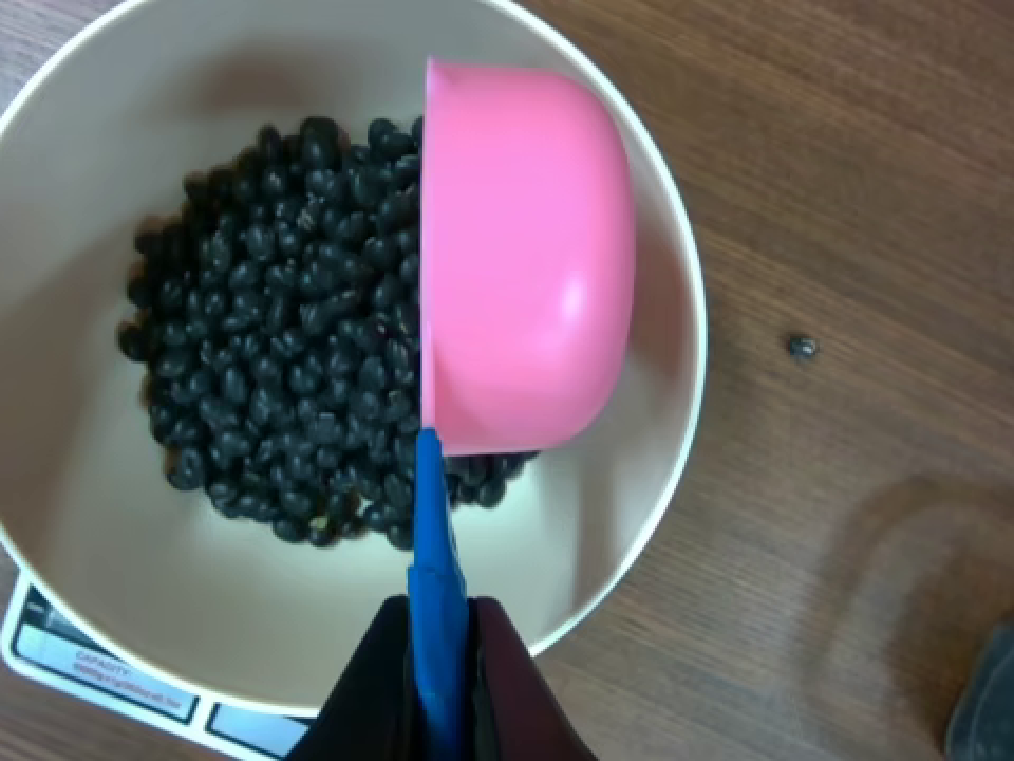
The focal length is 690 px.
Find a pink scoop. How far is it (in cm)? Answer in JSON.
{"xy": [529, 203], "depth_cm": 11.6}
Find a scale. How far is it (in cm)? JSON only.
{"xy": [55, 656], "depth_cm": 23.8}
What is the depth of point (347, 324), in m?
0.189
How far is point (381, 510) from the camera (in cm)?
20.6
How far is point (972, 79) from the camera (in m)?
0.256
